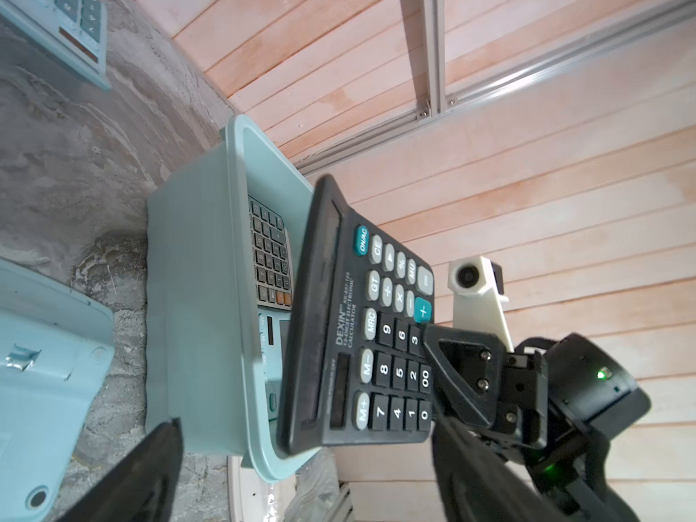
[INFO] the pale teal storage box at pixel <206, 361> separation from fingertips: 161 mm
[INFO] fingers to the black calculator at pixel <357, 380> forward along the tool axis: 54 mm
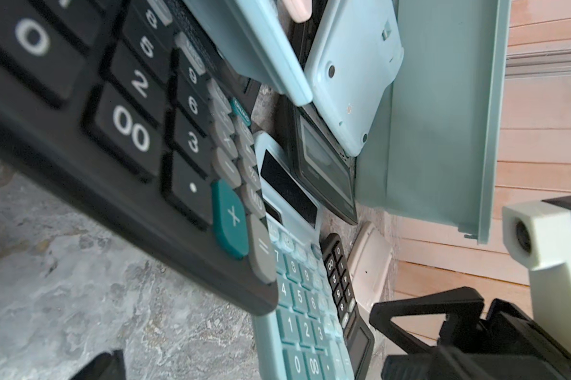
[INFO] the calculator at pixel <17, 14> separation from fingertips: 96 mm
